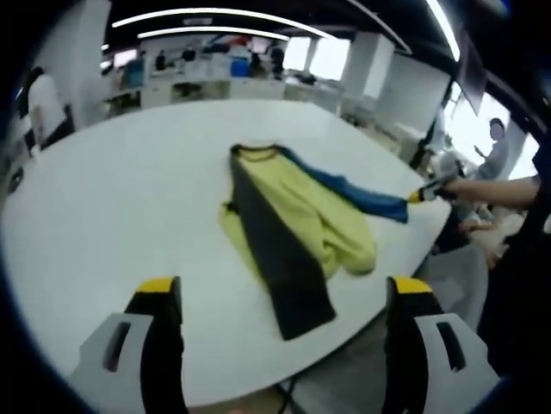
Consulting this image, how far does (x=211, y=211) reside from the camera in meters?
0.333

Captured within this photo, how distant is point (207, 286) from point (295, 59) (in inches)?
239.19

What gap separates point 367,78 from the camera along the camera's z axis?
3089 millimetres

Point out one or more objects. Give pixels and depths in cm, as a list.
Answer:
- garment [293,224]: 34.3 cm
- table [130,191]: 31.6 cm

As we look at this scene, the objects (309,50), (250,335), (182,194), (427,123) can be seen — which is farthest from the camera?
(309,50)

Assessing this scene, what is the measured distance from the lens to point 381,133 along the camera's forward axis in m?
3.953

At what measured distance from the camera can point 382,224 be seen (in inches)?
15.86

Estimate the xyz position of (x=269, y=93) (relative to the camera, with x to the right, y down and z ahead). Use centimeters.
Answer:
(-18.5, -150.6, 222.5)

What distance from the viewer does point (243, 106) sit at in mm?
868

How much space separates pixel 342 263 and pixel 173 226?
311 millimetres

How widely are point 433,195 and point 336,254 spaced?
340mm

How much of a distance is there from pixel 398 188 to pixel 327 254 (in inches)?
17.84

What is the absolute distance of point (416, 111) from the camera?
3246 millimetres

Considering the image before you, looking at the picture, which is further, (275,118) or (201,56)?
(201,56)

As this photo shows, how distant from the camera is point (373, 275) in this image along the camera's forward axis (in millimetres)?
294

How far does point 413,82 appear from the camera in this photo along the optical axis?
2961 mm

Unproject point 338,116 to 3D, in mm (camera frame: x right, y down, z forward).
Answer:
(831, -1266, 2397)

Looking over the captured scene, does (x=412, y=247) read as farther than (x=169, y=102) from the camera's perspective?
No
